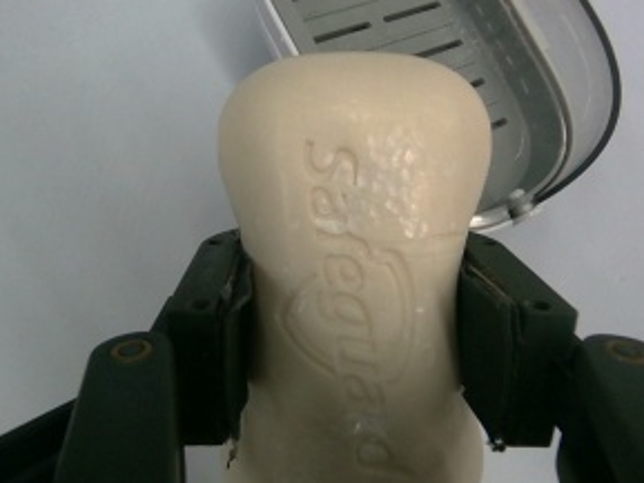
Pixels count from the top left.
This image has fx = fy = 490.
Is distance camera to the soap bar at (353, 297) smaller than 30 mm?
No.
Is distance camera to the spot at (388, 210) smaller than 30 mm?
No.
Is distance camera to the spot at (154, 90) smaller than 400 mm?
Yes.
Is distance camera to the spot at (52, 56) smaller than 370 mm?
Yes.
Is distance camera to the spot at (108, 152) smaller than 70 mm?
No.
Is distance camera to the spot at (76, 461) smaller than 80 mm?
Yes.
